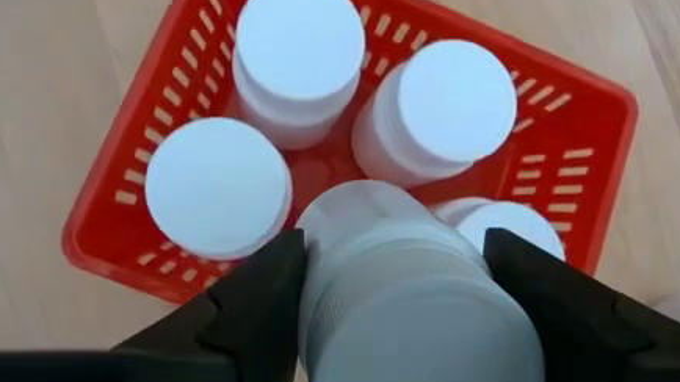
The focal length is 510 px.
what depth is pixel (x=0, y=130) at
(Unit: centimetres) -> about 20.5 cm
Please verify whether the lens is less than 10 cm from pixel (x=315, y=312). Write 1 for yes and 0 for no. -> 1
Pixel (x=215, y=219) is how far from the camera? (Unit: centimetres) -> about 13.9 cm
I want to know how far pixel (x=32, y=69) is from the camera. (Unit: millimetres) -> about 209 mm
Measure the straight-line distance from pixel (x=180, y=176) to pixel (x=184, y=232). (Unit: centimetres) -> about 1.5 cm
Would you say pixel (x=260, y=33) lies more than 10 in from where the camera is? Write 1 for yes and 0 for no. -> 0
